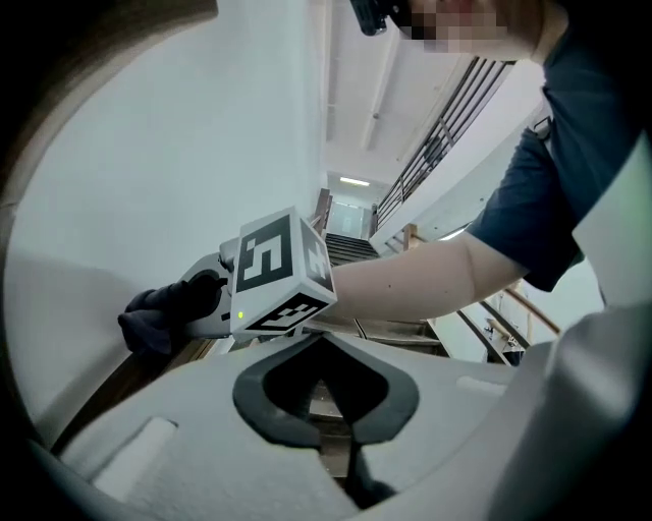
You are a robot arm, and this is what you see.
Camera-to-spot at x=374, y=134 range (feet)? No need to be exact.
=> About 11 feet
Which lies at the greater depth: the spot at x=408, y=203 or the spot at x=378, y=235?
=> The spot at x=378, y=235
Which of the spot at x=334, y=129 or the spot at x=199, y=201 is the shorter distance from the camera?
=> The spot at x=199, y=201
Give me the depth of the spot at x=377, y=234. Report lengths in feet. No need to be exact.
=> About 11 feet
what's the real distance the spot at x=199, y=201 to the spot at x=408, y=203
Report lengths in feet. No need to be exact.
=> About 8 feet
